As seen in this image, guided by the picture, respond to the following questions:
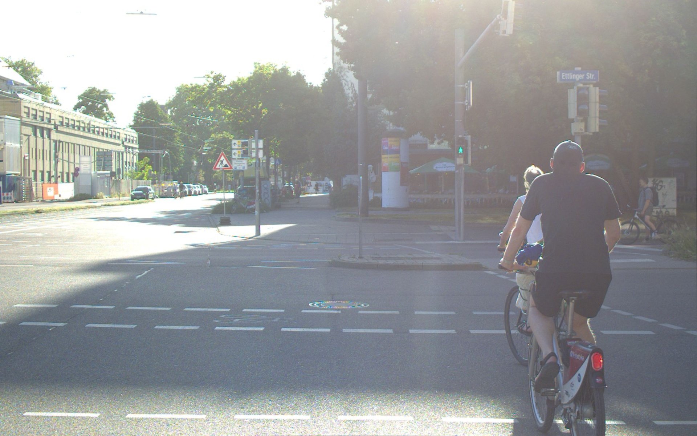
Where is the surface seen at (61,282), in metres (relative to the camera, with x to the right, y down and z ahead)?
(-4.20, 1.00, 18.35)

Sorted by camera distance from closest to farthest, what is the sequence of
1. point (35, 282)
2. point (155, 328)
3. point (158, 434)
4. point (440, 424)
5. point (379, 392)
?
point (158, 434), point (440, 424), point (379, 392), point (155, 328), point (35, 282)

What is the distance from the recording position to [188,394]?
30.3 ft

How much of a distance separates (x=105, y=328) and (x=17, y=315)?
4.93 feet

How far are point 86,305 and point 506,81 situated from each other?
27753 mm

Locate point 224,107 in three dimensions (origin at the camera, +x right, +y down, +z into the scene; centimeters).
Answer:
(-745, -648, 7604)

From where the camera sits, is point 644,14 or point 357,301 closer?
point 357,301

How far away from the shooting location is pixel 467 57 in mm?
41987

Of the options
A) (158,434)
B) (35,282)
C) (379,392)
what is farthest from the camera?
(35,282)

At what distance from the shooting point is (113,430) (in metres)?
7.90

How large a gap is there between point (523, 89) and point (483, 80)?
4.04 meters

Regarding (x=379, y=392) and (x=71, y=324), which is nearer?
(x=379, y=392)

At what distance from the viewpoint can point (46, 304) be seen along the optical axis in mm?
15334

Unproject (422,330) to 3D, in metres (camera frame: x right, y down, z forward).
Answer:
(0.81, 1.25, 13.37)

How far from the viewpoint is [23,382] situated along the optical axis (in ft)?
31.3

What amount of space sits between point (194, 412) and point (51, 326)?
16.6 ft

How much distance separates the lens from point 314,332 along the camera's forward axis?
13.1 metres

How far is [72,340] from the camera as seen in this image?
12059 millimetres

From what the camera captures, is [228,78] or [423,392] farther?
[228,78]

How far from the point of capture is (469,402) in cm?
910

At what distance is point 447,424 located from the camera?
27.2 ft

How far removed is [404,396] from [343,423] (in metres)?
1.07

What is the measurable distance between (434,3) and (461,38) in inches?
72.4
